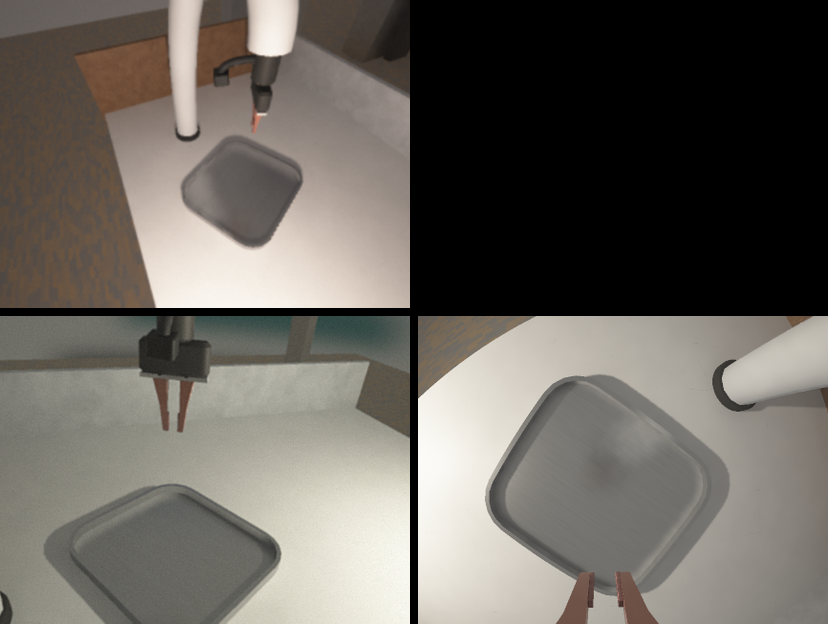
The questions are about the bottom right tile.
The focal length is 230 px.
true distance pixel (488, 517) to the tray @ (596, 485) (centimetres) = 20
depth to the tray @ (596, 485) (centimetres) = 34
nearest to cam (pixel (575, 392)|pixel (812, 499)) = pixel (575, 392)
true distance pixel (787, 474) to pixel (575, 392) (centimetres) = 42
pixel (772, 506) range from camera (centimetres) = 38
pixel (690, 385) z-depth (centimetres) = 34
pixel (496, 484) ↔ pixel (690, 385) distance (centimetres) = 35
